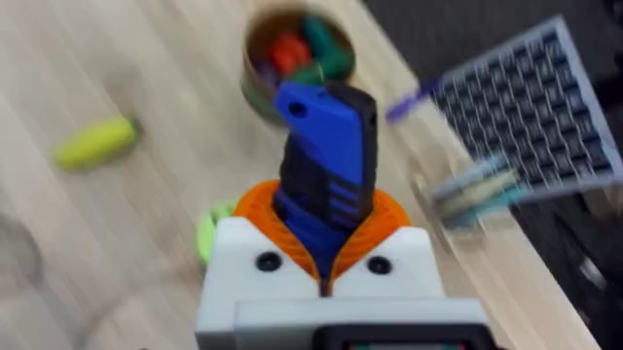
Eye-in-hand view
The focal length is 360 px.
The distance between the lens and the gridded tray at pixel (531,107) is 1367 millimeters.
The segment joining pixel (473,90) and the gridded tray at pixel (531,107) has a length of 240 millimeters.
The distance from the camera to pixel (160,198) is 417 millimeters.
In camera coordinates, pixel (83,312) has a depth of 366 millimeters.
